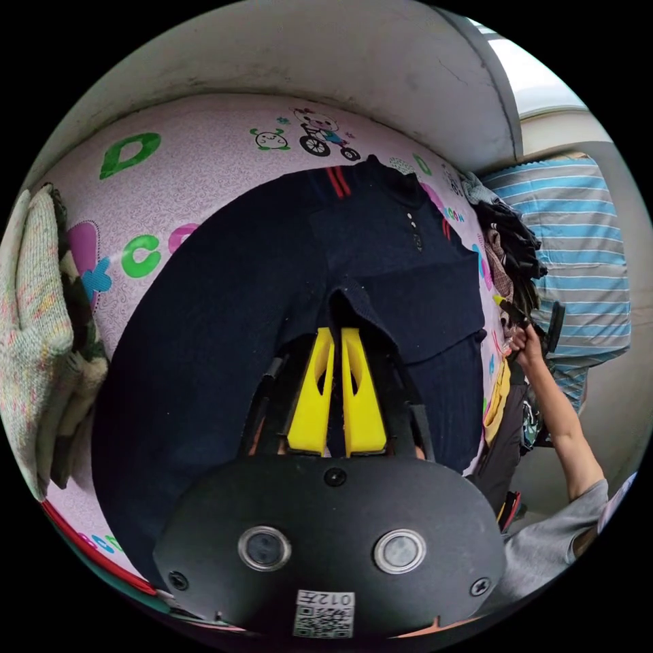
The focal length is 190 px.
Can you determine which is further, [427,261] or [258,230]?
[427,261]

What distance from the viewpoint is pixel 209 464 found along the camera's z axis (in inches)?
6.24

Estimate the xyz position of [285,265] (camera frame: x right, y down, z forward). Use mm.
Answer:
(-56, -84, 227)

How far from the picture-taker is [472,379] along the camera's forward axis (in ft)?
1.684

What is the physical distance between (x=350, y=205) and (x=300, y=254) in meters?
0.150

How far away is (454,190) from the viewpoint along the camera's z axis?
2.241 feet

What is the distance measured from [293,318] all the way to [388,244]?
0.790 ft

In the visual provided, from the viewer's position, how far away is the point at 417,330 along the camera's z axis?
1.169 ft

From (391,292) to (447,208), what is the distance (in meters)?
0.570

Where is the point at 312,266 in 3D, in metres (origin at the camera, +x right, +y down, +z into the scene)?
(-0.023, -0.089, 0.245)

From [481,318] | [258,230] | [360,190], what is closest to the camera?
[258,230]

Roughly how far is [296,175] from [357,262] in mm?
178

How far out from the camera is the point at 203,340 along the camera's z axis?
177 millimetres

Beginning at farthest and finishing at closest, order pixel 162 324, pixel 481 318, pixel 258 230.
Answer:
pixel 481 318, pixel 258 230, pixel 162 324

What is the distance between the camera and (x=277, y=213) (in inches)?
8.87

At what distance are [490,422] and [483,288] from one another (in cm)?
60.5

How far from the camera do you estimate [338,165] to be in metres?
0.283

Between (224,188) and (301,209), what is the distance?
0.380 ft

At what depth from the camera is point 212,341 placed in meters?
0.182

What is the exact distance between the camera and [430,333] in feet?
1.255

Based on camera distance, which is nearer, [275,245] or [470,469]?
[275,245]

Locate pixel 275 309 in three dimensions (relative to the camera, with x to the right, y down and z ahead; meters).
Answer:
(-0.063, -0.027, 0.215)

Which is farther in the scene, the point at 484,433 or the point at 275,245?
the point at 484,433
